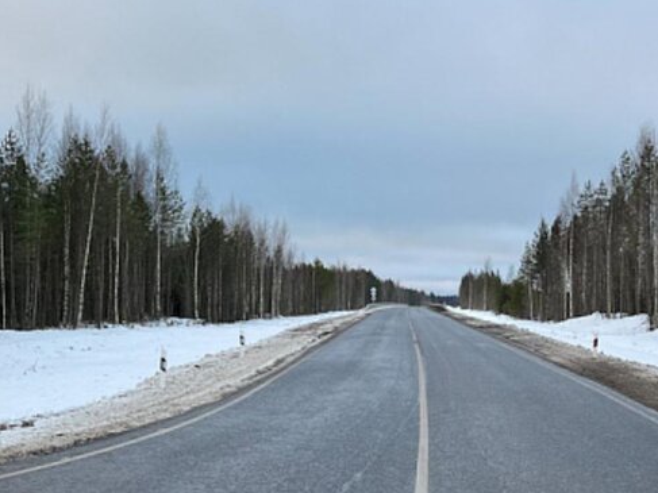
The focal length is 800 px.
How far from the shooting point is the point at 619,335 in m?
46.7

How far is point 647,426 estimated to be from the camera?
42.0 feet

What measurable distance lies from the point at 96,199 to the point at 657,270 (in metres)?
40.4

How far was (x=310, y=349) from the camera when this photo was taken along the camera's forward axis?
31.2 meters

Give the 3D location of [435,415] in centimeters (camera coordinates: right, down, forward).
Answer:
(189, 296, 1379)

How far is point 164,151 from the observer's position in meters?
72.1

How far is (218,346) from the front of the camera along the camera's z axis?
34470mm

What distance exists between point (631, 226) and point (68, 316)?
1880 inches

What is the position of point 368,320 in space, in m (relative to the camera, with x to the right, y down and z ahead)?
(3.55, 6.38, 68.37)

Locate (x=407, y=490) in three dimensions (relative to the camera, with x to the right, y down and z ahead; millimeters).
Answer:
(825, 2532, 8170)

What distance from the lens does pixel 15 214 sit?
2349 inches

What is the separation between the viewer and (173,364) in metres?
26.5

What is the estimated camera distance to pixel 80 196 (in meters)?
60.2

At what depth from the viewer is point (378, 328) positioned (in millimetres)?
50445
